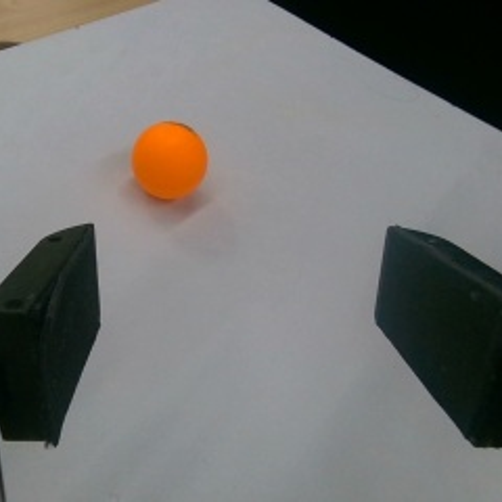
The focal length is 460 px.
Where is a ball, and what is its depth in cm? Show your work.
Position in the image: (168, 160)
Edges: (169, 122), (169, 201)
Apparent span = 201 - 122 = 79 px
True span ≈ 4.0 cm
Distance = focal length * true span / apparent span = 460 * 4.0 / 79 = 23.3 cm
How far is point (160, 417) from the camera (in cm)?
18.0
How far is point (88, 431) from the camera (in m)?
0.171
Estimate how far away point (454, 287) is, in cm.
8.0
